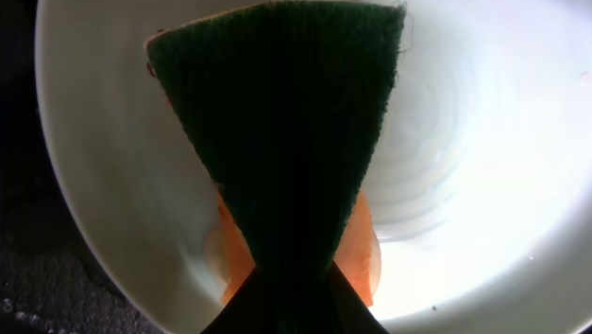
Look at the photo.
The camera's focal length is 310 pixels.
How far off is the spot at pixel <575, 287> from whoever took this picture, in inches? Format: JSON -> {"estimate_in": 4.5}
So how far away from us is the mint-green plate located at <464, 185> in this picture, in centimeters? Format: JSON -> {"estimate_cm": 10.8}
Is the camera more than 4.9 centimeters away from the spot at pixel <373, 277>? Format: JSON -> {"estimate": true}
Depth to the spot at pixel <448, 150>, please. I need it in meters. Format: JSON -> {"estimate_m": 0.105}
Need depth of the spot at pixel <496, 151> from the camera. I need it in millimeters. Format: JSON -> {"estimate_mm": 106}
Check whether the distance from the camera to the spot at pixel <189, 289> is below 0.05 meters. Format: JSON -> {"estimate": false}
